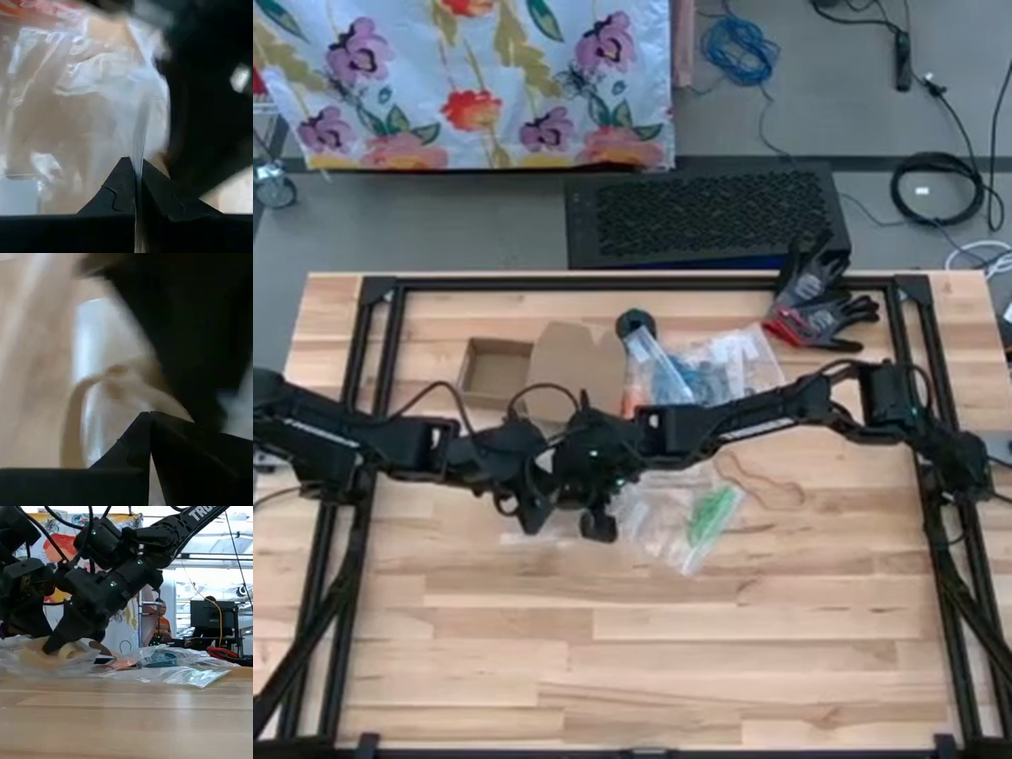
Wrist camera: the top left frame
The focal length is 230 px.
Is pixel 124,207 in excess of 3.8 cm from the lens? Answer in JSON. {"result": true}
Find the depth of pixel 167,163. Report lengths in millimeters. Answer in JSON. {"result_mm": 114}
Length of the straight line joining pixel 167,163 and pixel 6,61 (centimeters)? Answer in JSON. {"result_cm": 12.1}
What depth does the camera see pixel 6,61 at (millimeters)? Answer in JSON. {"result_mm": 146}
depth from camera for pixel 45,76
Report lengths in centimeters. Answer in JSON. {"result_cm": 15.0}
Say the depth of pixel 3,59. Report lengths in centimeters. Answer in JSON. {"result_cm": 14.5}
